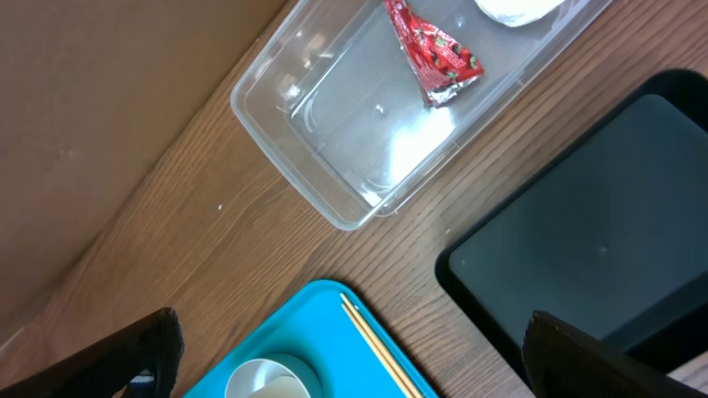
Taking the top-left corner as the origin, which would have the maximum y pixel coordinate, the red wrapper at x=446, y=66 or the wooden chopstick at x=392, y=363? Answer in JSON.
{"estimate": "the wooden chopstick"}
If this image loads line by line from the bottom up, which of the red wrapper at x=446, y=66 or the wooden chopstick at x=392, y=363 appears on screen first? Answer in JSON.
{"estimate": "the wooden chopstick"}
